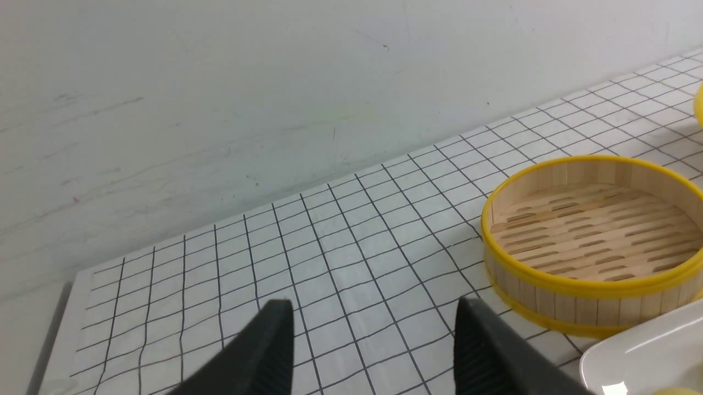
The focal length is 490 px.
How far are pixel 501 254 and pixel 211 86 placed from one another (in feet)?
1.49

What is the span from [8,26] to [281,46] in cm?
32.7

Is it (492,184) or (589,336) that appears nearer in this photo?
(589,336)

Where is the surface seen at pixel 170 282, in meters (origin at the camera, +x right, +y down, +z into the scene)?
(-0.266, 0.114, 0.718)

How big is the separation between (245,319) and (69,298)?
1.027ft

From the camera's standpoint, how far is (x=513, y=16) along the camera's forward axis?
2.556ft

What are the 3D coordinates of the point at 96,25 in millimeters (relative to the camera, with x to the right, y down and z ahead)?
(-319, -220, 615)

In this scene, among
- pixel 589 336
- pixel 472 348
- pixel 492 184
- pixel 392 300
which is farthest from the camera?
pixel 492 184

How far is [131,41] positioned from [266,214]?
31.7 cm

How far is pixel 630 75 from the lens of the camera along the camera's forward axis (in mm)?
902

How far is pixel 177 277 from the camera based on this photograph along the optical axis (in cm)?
72.4

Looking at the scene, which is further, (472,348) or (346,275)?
(346,275)

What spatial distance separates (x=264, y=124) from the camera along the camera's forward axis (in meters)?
0.75

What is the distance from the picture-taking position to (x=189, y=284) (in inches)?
27.65

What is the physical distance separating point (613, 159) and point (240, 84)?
0.49 meters

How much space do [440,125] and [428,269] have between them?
32.8 centimetres

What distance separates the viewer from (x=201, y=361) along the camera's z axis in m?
0.58

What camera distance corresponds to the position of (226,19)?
0.66 metres

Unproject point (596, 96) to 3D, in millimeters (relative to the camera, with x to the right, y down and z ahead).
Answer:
(420, -186, 868)

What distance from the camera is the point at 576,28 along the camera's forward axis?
0.83 m

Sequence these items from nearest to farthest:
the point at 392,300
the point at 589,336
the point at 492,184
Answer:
the point at 589,336 → the point at 392,300 → the point at 492,184

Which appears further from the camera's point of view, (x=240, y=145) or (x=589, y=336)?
(x=240, y=145)

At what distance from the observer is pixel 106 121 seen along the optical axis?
0.68 m
